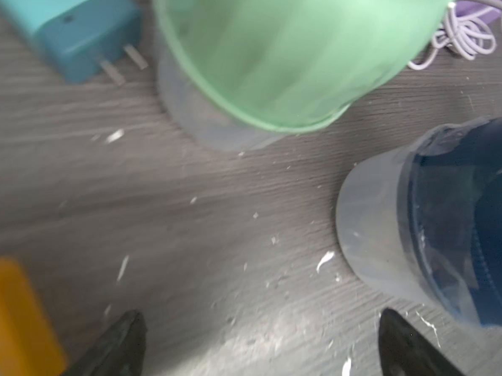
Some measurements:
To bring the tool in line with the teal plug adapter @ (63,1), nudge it left.
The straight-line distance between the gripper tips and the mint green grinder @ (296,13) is 89 mm.
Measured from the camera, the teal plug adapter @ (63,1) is 108 mm away.
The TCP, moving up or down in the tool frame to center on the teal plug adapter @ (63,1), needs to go 93 mm up.
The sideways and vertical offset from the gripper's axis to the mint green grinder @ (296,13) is 9 mm right and 88 mm up.
